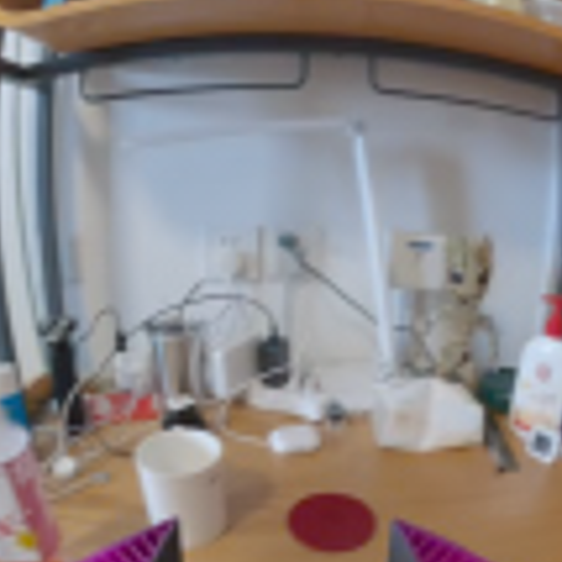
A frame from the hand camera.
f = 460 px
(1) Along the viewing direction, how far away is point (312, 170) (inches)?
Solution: 26.4 in.
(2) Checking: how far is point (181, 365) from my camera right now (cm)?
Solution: 58.1 cm.
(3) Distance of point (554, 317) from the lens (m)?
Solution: 0.485 m.
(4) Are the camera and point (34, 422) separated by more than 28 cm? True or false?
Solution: True.
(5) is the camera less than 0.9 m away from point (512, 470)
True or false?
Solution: True.
